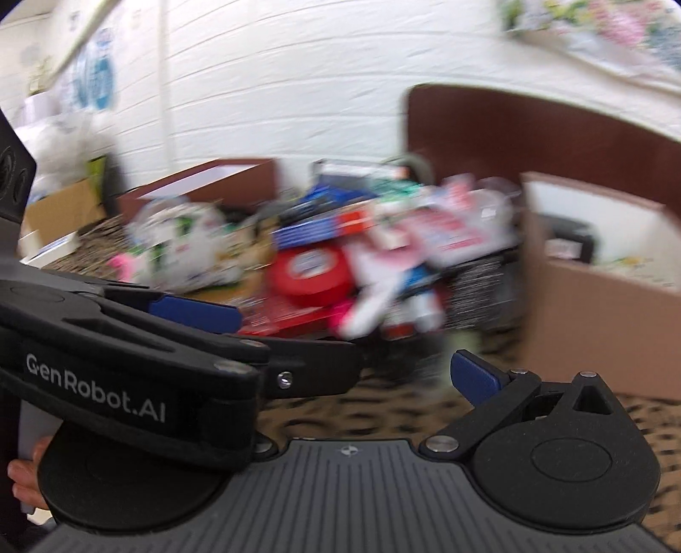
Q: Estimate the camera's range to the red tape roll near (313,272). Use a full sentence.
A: The camera is separated from the red tape roll near (313,272) by 28.3 cm.
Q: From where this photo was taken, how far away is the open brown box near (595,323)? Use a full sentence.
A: The scene depth at the open brown box near (595,323) is 19.1 cm.
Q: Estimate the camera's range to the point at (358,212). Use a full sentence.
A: The distance between the lens and the point at (358,212) is 27.9 cm.
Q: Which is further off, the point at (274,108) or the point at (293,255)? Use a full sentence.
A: Of the point at (274,108) and the point at (293,255), the one with the larger depth is the point at (274,108).
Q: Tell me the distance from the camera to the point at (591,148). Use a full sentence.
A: The camera is separated from the point at (591,148) by 35.4 cm.
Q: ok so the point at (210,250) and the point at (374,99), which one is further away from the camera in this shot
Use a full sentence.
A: Measured from the camera, the farther of the point at (210,250) and the point at (374,99) is the point at (374,99).
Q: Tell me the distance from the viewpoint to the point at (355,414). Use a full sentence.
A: Measured from the camera, the point at (355,414) is 24.1 cm away.
